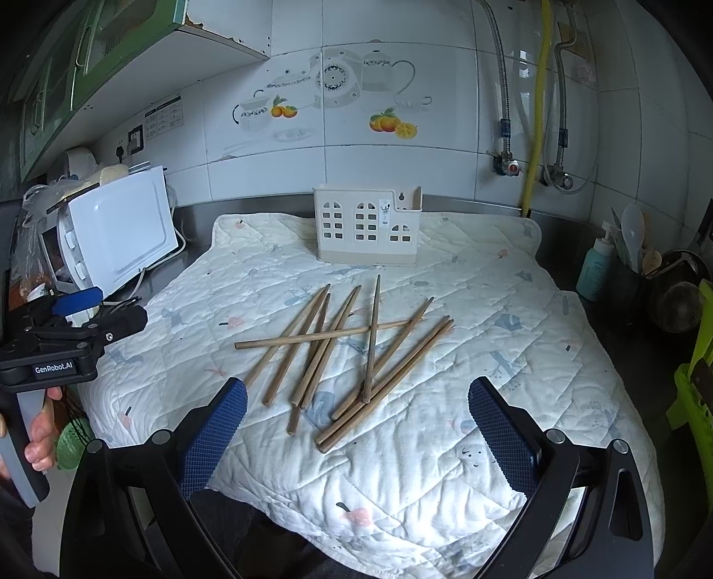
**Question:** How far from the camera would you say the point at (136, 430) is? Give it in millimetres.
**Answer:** Around 201 mm

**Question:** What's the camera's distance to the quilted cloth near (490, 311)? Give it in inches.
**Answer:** Around 14.4 in

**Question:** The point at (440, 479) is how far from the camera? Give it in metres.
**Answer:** Around 0.178 m

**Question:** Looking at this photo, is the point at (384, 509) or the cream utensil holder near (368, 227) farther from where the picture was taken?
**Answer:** The cream utensil holder near (368, 227)

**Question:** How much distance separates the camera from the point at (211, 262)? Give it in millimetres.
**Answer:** Around 550 mm

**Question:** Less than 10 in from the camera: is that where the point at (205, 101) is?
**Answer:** No

